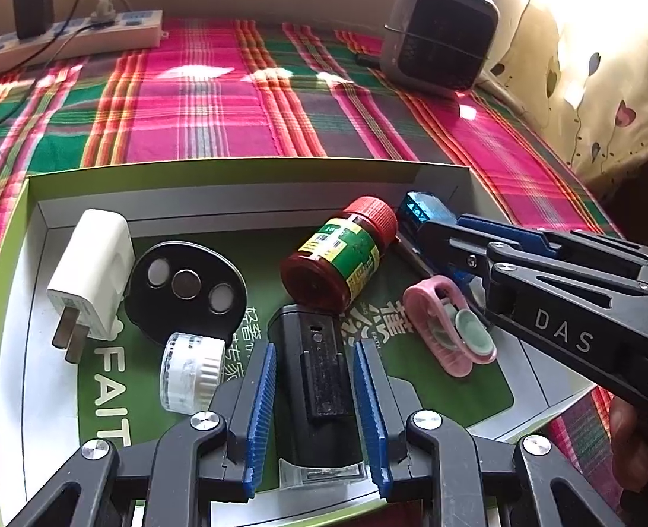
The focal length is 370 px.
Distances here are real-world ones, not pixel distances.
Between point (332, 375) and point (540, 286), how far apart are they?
0.073 meters

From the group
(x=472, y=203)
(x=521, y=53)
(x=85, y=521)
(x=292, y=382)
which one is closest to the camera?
(x=85, y=521)

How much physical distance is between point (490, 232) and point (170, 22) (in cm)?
44.3

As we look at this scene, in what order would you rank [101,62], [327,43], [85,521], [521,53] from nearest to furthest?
[85,521], [101,62], [327,43], [521,53]

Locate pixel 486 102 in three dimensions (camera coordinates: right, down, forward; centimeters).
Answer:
(22.0, -21.4, 42.4)

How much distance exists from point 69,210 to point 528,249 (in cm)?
21.8

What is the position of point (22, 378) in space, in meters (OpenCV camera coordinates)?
(-0.117, 0.046, 0.102)

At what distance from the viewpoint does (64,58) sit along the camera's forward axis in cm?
26.2

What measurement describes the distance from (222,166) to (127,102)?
0.467 feet

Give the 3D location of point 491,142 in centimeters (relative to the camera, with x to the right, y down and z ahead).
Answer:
(17.5, -12.4, 33.6)

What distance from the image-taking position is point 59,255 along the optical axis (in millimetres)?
140

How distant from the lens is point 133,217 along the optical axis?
15.8 cm

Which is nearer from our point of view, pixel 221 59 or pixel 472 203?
pixel 472 203

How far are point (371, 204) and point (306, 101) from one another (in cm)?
16.2

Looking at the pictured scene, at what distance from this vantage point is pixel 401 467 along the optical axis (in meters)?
0.069

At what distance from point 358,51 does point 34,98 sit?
1.224ft

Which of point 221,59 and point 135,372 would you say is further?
point 221,59

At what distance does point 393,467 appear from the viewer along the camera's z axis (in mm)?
69

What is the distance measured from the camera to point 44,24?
0.240 metres

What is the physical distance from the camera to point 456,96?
14.67 inches

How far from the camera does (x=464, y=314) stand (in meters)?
0.150

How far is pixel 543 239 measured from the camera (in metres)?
0.150
